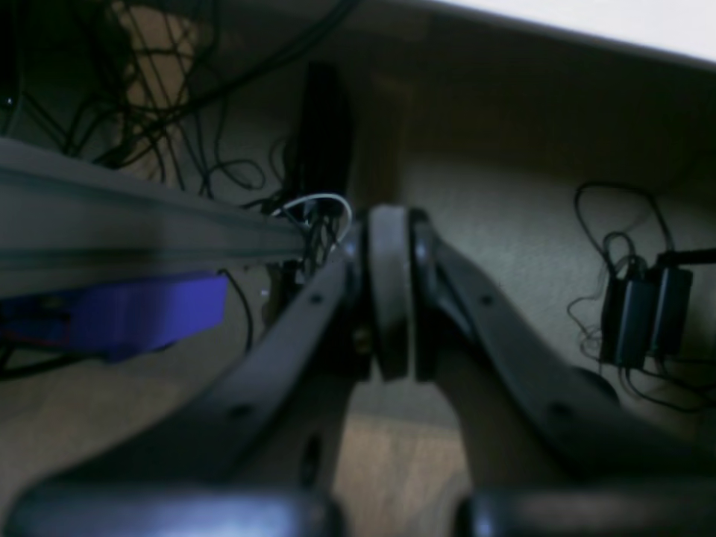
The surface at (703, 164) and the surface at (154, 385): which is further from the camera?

In this photo, of the surface at (703, 164) and the surface at (154, 385), the more distant one is the surface at (154, 385).

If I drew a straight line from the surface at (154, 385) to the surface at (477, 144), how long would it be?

distance from the surface at (154, 385) to the surface at (477, 144) is roughly 79.2cm

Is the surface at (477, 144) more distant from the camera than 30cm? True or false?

true

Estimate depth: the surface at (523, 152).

From the viewpoint of this photo, the surface at (523, 152) is 71.7cm away.

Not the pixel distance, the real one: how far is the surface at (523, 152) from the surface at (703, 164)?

In the real scene, the surface at (523, 152) and the surface at (703, 164) are separated by 35.5cm, point to point.

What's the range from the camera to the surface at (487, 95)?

Seen from the camera, the surface at (487, 95) lies at a depth of 71.2cm.

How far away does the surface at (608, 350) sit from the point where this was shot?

Along the camera's viewing axis, the surface at (608, 350) is 72.7cm out.

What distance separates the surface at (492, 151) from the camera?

As far as I can tell, the surface at (492, 151) is 72.0cm from the camera.

